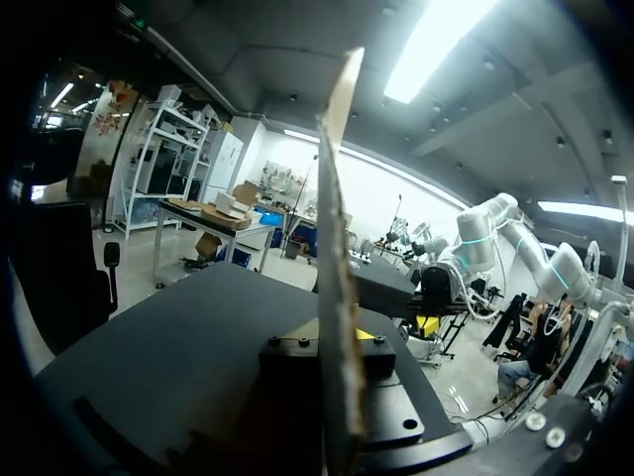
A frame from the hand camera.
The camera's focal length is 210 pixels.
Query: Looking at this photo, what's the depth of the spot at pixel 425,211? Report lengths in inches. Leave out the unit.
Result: 194
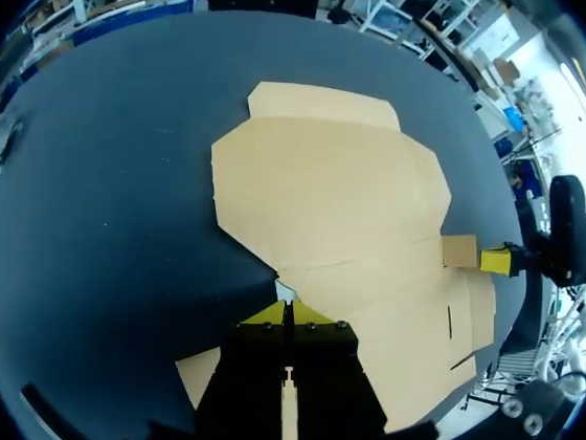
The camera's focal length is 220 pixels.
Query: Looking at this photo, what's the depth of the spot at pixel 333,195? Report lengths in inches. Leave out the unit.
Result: 7
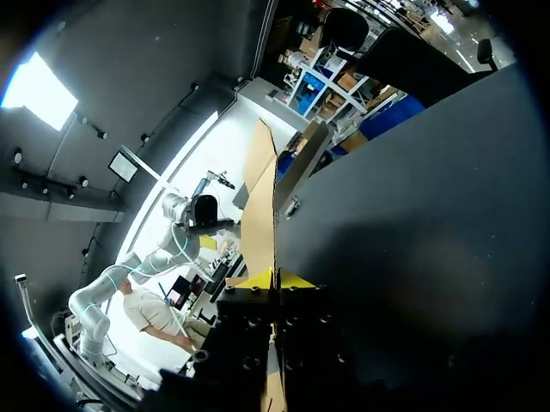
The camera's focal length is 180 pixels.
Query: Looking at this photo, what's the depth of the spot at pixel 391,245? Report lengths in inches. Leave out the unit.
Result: 7
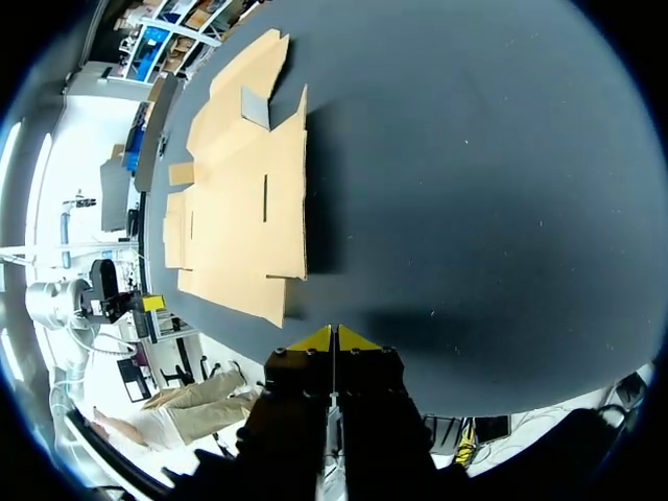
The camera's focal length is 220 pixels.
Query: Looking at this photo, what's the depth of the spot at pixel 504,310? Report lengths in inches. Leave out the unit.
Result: 4
